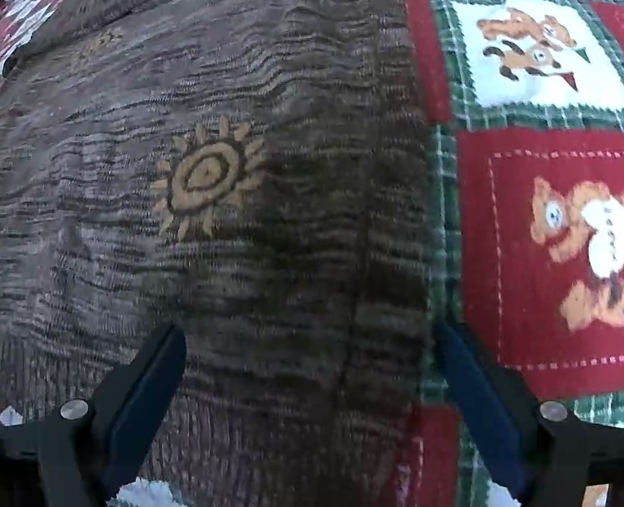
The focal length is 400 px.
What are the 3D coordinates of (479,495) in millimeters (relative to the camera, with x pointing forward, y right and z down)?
(102, 53, 79)

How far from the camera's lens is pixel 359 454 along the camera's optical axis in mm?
113

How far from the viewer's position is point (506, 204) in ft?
0.41

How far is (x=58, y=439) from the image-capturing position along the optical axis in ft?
0.20

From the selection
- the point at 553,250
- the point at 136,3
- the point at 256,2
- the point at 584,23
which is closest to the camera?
the point at 553,250

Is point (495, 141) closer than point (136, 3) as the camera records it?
Yes

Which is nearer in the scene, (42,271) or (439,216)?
(439,216)

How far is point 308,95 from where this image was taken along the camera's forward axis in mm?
151

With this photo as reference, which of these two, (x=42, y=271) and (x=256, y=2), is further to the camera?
(x=256, y=2)

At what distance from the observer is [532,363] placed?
10.9 centimetres

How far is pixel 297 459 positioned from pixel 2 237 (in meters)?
0.21

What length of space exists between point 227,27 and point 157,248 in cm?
13.4

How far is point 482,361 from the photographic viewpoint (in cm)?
9.0

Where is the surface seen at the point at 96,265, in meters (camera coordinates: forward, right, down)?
(0.155, -0.093, 0.007)

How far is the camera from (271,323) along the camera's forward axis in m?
0.13

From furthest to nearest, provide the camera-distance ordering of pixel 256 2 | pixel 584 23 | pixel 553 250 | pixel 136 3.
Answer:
pixel 136 3 > pixel 256 2 > pixel 584 23 > pixel 553 250

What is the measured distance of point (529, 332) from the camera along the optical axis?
0.366 feet

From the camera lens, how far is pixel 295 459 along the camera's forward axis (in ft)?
0.39

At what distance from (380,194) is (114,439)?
0.350 feet

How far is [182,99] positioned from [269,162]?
0.226 ft

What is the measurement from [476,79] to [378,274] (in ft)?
0.30

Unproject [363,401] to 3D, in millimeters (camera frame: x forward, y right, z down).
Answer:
(116, 16, 46)

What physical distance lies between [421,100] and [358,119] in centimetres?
2.7
